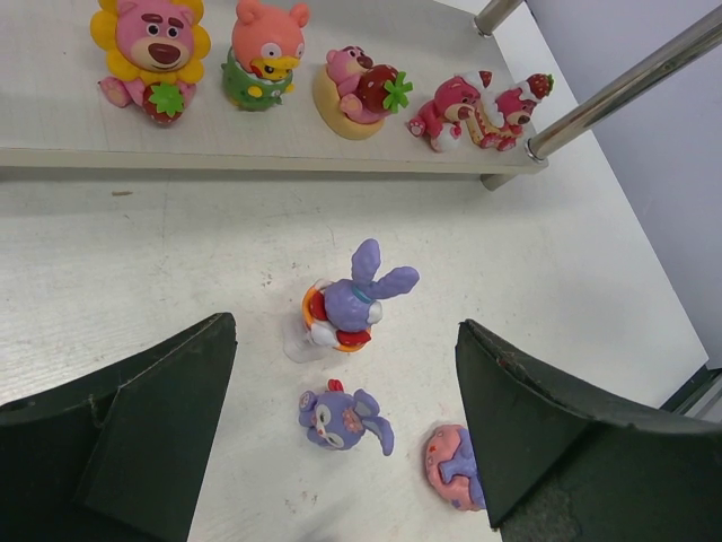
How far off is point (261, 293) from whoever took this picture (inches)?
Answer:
Point (261, 293) sits about 12.5 inches away.
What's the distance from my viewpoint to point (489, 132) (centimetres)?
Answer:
It's roughly 39.2 centimetres from the lens.
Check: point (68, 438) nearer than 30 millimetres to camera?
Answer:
nope
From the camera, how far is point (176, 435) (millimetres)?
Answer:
Point (176, 435) sits about 104 millimetres away.
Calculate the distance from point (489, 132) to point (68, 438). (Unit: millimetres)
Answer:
Roughly 393 millimetres in a straight line.
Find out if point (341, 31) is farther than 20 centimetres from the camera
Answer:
yep
